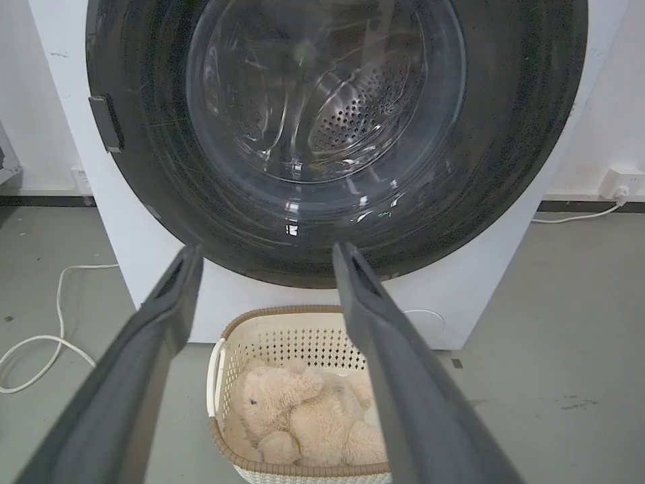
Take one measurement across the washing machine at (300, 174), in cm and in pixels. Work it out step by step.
True size: about 59.8 cm
Endpoints: (87, 174), (551, 174)
Size in pixels = 551 - 87 = 464 px
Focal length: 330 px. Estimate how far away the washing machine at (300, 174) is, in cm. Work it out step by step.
Distance = focal length * true size / size in pixels = 330 * 59.8 / 464 = 42.5 cm
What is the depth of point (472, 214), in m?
0.39
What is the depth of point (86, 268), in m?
0.89
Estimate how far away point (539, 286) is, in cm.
79.9
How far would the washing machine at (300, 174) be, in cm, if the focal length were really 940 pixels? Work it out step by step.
Distance = focal length * true size / size in pixels = 940 * 59.8 / 464 = 121.1 cm
